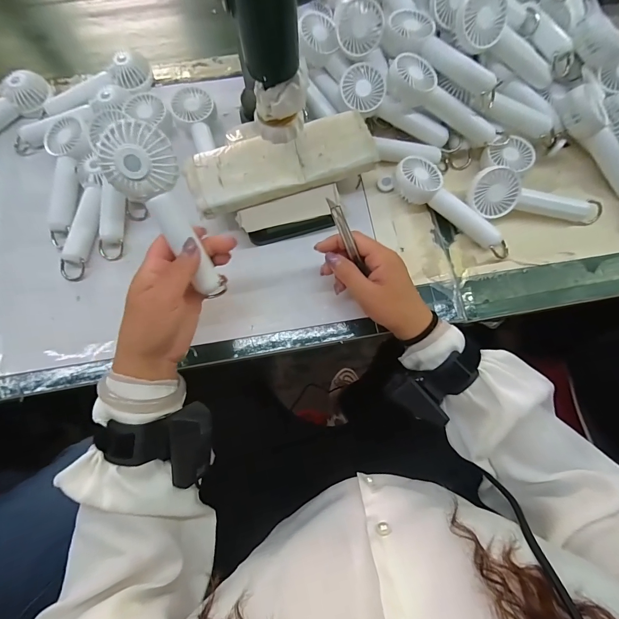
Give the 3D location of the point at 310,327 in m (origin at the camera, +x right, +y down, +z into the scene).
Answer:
(0.002, 0.021, 0.384)

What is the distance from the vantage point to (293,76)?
275 millimetres

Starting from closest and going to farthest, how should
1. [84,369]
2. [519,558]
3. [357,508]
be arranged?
[519,558] → [357,508] → [84,369]

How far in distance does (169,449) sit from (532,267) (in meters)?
0.438

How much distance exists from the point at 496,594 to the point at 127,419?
0.932 feet

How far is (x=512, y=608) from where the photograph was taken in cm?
18.9

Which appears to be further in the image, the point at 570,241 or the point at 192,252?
the point at 570,241

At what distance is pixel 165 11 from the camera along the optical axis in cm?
53.9

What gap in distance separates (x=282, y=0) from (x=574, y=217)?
38.9 centimetres

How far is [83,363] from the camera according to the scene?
0.370 meters

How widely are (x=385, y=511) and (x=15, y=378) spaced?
1.345ft

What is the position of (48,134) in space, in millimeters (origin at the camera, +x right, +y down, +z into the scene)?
(-327, -219, 414)

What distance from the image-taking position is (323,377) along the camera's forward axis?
3.208 ft

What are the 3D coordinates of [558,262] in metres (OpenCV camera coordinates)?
(0.299, -0.057, 0.398)

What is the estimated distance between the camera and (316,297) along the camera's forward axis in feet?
1.271

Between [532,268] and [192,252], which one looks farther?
[532,268]

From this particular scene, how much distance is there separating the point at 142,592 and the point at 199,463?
100mm

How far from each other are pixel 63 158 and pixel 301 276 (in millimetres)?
328

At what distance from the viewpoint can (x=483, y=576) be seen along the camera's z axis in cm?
20.5

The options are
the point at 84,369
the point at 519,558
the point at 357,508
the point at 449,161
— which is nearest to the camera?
the point at 519,558

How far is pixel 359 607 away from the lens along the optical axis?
0.671ft

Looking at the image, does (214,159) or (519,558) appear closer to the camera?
(519,558)

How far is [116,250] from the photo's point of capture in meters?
0.404
